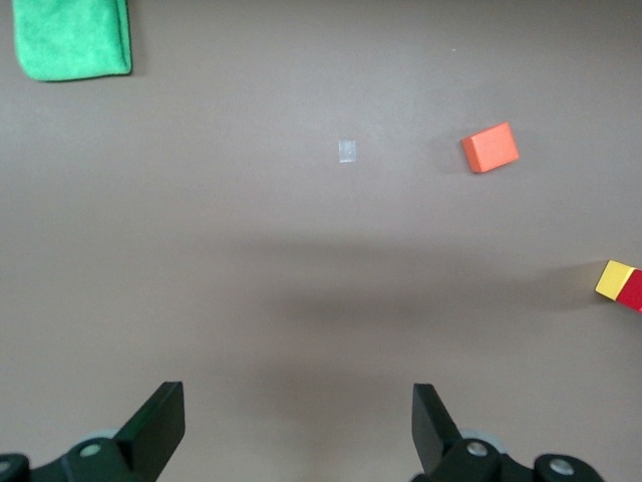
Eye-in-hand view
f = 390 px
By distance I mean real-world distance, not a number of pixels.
The distance from point (542, 245) to point (626, 407) is 29 cm.
From the lens, point (542, 245) is about 56 cm away.
Judging by eye, point (446, 464) is 10 cm from the camera.
In this image, the depth of point (380, 62) is roughly 54 cm.
Point (626, 407) sits 60 cm from the camera.
From where the picture was taken, point (603, 265) is about 56 cm away.
From point (603, 265) to point (420, 163) it is 31 cm.
The distance of point (446, 464) from point (380, 62) is about 54 cm.
